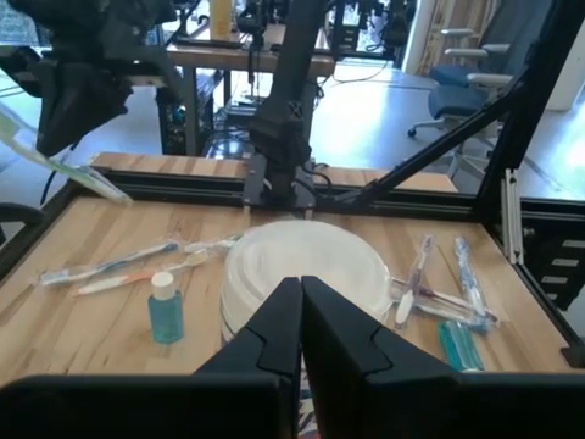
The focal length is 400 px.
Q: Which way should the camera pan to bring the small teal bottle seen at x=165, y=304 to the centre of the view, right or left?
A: left
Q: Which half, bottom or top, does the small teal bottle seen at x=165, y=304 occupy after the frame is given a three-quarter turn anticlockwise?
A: top
